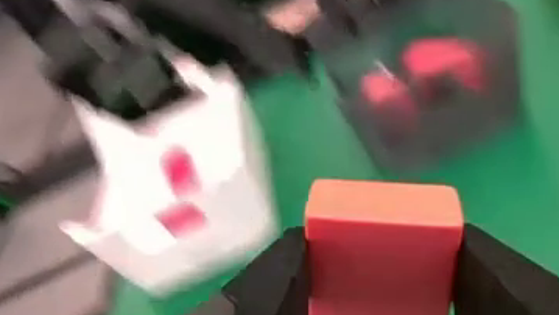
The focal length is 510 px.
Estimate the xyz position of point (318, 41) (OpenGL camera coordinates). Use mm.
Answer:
(36, 105, -456)

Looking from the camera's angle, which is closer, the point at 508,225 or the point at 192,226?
the point at 508,225

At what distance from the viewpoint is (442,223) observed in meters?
0.087

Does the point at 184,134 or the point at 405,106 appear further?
the point at 184,134

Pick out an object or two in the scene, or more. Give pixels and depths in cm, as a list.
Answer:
- red block (385,259): 9.1 cm

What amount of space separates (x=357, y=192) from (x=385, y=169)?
0.267 meters

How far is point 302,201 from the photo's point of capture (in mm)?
393

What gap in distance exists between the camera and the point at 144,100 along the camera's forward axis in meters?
0.229

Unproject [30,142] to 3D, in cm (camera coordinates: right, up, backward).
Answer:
(-148.2, 8.8, -313.4)

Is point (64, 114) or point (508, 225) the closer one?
point (508, 225)

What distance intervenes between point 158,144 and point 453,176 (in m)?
0.281

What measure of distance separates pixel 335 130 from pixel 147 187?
17.4 cm

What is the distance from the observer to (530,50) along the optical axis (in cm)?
39.7

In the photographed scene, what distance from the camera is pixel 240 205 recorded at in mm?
348

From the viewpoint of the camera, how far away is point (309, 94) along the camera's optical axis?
1.673ft

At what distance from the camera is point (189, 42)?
8.04 inches

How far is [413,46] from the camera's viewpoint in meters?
0.483

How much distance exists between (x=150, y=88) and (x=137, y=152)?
0.271m
